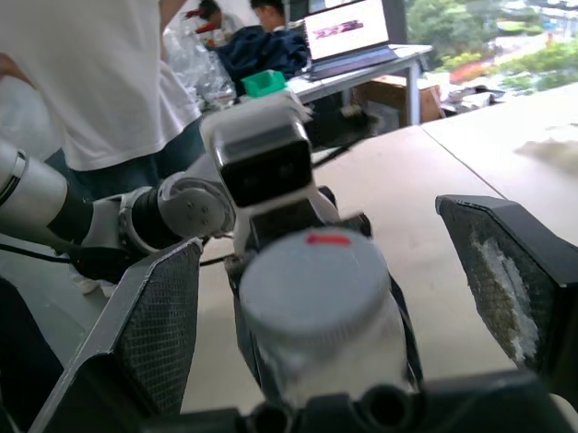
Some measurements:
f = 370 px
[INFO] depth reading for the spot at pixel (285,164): 16.9 cm
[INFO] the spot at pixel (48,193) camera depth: 29.8 cm
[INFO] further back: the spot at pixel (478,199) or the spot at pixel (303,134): the spot at pixel (303,134)
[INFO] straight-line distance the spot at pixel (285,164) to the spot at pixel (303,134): 1.6 cm
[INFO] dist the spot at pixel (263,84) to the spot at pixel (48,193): 128.8 cm
